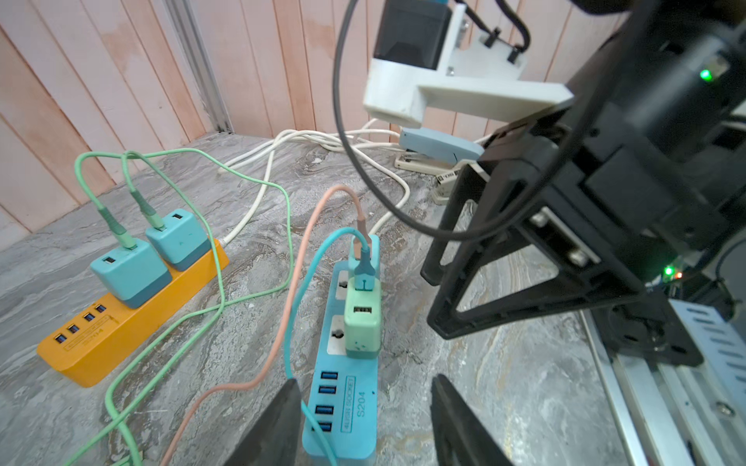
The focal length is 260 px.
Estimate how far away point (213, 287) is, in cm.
28.9
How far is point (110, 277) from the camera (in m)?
0.210
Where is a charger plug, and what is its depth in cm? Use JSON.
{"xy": [180, 241], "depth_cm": 25.2}
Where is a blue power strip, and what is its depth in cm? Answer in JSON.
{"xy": [343, 400], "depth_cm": 18.1}
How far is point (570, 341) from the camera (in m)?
0.240
